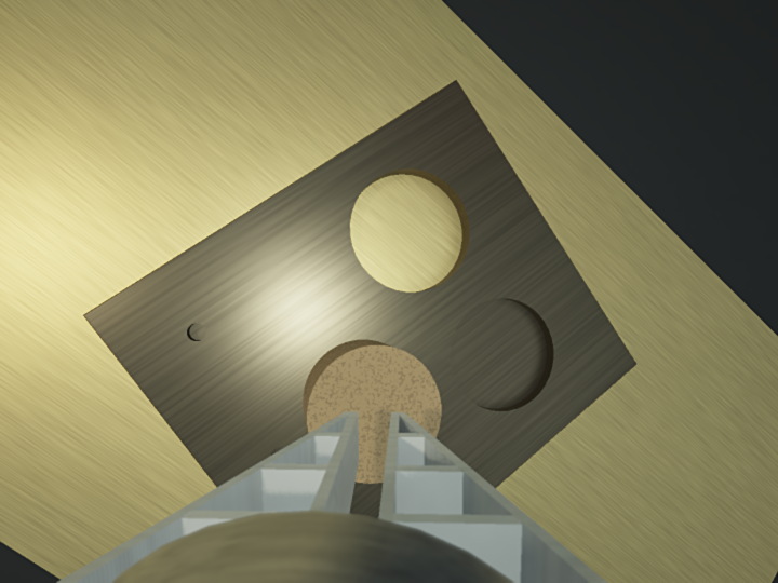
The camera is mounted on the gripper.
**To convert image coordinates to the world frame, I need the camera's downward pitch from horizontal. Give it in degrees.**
77

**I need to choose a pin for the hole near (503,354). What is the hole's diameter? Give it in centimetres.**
4.9

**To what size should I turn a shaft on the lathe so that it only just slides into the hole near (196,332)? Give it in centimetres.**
0.7

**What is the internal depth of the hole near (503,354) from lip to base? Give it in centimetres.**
0.6

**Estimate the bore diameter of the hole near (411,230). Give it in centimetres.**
5.2

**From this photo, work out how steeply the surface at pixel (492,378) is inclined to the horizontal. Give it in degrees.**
0

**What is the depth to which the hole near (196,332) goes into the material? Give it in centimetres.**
0.5

